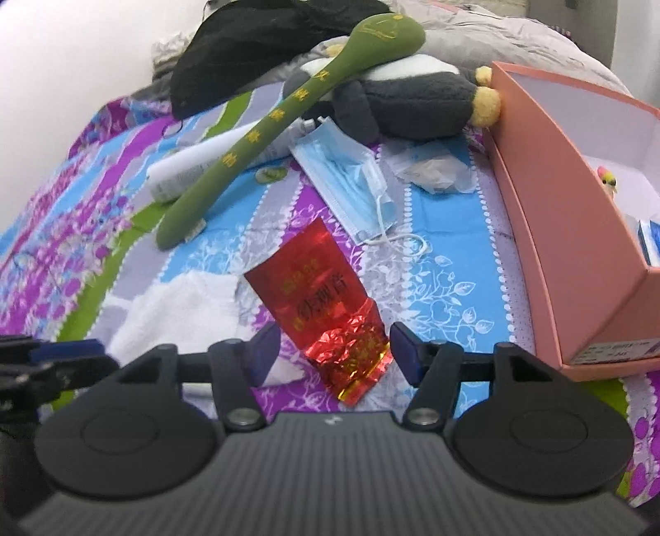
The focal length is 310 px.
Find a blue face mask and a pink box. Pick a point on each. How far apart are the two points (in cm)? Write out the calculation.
Blue face mask: pixel (345, 172), depth ≈ 33.5 cm
Pink box: pixel (592, 285), depth ≈ 11.6 cm
Difference in the image plane ≈ 16.3 cm
Depth difference = 33.5 - 11.6 = 21.9 cm
Straight-line distance = √(difference in the image plane² + depth difference²) = √(16.3² + 21.9²) = 27.3 cm
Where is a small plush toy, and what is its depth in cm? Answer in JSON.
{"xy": [420, 97], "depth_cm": 29.0}
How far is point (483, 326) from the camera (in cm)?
19.5
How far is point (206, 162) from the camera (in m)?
0.35
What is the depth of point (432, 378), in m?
0.07
